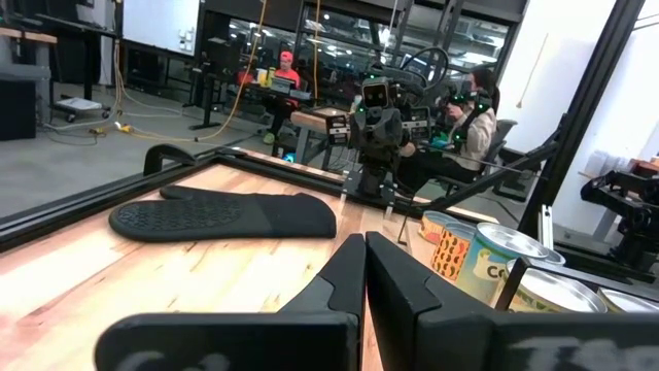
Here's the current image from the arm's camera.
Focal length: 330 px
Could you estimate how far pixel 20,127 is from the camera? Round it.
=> About 274 centimetres from the camera.
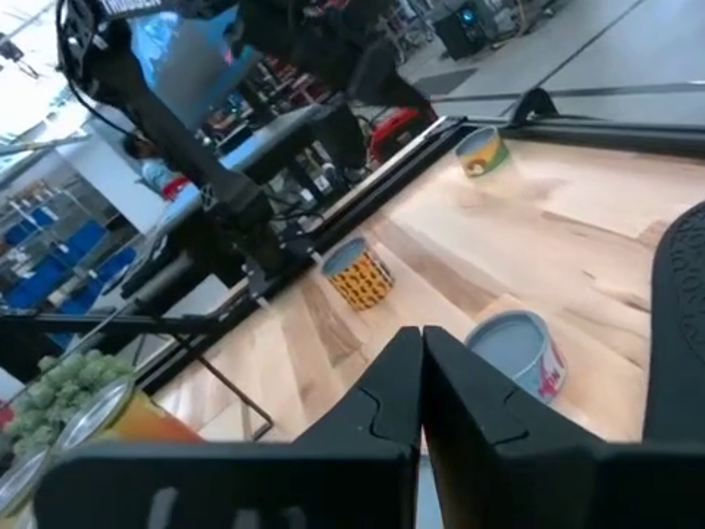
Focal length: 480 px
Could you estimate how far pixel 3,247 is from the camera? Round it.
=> About 488 centimetres from the camera.
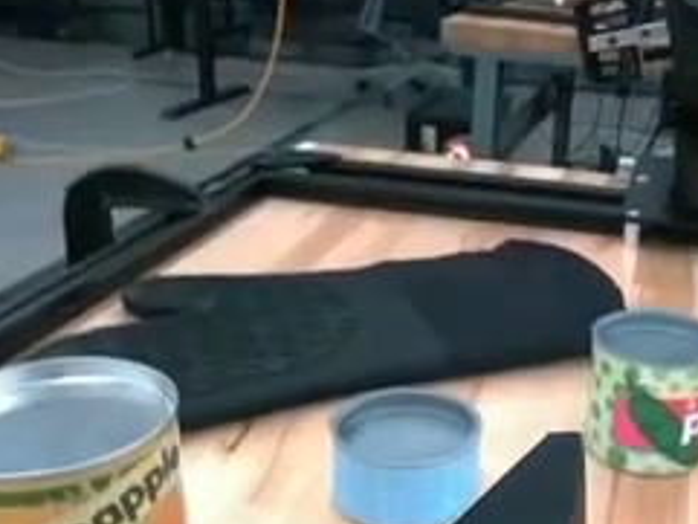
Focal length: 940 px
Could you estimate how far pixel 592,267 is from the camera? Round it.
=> About 61 centimetres from the camera.
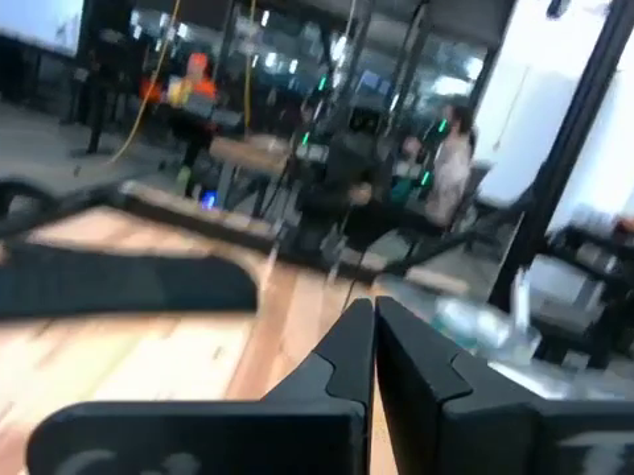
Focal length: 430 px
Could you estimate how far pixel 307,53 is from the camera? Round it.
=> About 369 centimetres from the camera.
